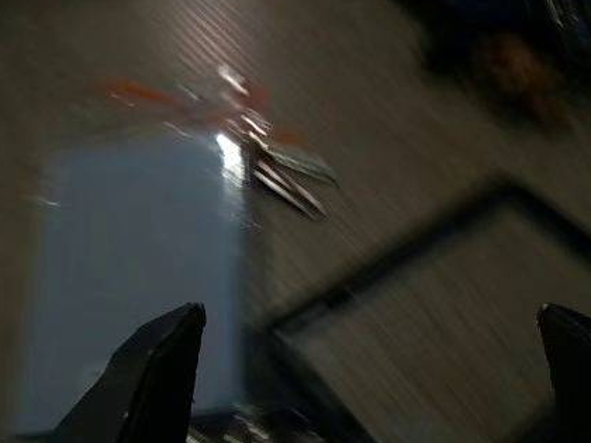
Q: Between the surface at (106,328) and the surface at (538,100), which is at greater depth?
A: the surface at (538,100)
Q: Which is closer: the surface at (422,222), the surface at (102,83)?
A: the surface at (422,222)
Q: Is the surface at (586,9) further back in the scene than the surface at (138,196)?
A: yes
